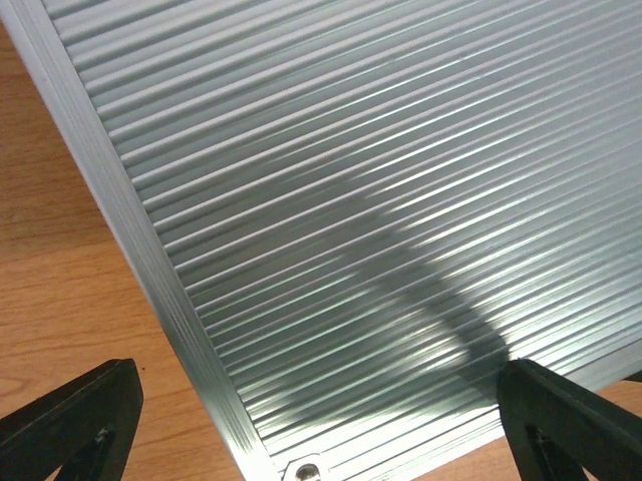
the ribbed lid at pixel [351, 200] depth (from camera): 0.084 m
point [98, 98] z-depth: 0.074 m
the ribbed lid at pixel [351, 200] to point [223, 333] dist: 0.039 m
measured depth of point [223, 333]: 0.084 m
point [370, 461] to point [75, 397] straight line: 0.065 m
